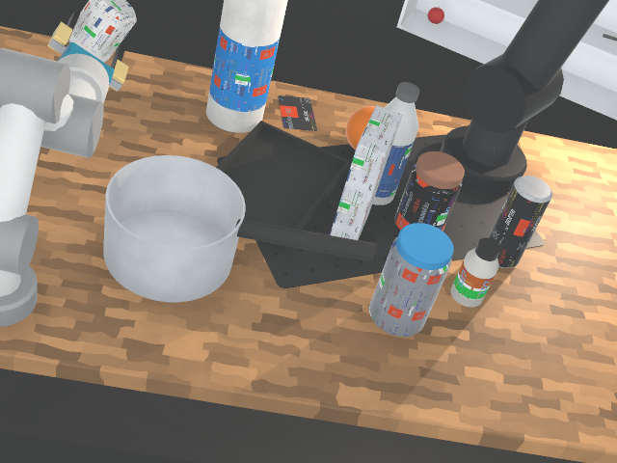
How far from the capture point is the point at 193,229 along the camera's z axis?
1230mm

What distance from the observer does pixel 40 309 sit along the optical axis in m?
1.09

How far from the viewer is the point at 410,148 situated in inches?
50.84

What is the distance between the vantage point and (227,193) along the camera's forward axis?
1191 millimetres

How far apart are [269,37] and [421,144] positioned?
325 mm

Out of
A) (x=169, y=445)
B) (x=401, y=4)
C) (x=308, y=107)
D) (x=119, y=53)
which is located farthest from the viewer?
(x=401, y=4)

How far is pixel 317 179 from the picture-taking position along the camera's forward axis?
53.43 inches

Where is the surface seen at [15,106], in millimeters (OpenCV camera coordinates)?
(-309, -132, 977)

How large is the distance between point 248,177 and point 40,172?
288 mm

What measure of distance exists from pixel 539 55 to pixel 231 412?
1130 millimetres

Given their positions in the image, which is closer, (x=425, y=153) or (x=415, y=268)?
(x=415, y=268)

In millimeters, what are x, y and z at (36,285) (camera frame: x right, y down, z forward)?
(-315, 63, 1069)

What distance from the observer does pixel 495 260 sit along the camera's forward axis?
3.914 feet

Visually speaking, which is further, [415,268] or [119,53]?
[119,53]

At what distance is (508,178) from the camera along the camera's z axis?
1405 mm

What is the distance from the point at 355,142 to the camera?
139.7cm

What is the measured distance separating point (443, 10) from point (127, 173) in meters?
2.59
